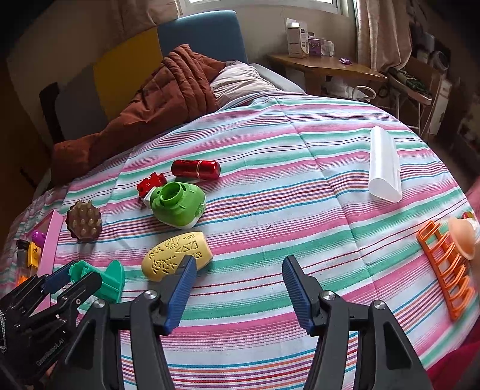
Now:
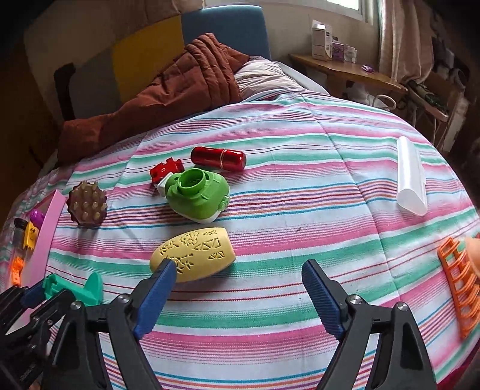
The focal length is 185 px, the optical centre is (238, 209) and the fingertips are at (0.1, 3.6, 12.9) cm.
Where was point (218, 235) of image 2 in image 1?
[196, 238]
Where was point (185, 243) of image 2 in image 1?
[168, 247]
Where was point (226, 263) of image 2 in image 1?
[204, 262]
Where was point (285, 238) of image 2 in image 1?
[257, 236]
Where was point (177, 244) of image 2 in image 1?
[162, 249]
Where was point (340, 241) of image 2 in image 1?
[309, 235]
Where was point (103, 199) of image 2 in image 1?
[97, 216]
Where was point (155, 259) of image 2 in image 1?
[146, 264]
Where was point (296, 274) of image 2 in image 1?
[268, 267]
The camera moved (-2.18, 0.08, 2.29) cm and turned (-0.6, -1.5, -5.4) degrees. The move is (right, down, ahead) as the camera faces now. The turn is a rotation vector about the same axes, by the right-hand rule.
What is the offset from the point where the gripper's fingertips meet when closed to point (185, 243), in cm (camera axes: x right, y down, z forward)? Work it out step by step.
In image 1: (168, 247)
Lens distortion: too large to triangulate
Depth: about 14.4 cm
Right of the camera: about -4.3 cm
Down from the camera: about 2.7 cm
From the fingertips = (right, down, depth) - fingertips = (-4.3, 2.7, 14.4) - (0.1, 3.6, 12.9) = (-4.4, -0.9, 1.5) cm
Between the fingers? no
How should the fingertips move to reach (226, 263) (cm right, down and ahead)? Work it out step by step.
In image 1: (204, 262)
Lens distortion: small
With the camera's turn undone = (204, 262) rotated by (0.6, 1.5, 5.4) degrees = (204, 256)
Disparity in x = 204 - 226 = -22 px
Pixels from centre = 204 - 238 = -34 px
Depth = (focal length * move right - pixels from centre * move ahead) / disparity = (185 * (-2.18) - (-34) * 2.29) / (-22) = (-403.3 - (-77.86)) / (-22) = -325.44 / (-22) = 14.8 cm
Right of the camera = (x - centre x) * depth / focal length = (226 - 238) * 14.8 / 185 = -1.0 cm
Down from the camera = (y - centre y) * depth / focal length = (263 - 209) * 14.8 / 185 = 4.3 cm
From the fingertips = (right, down, depth) - fingertips = (-1.0, 4.3, 14.8) - (0.1, 3.6, 12.9) = (-1.1, 0.7, 1.9) cm
Between the fingers? no
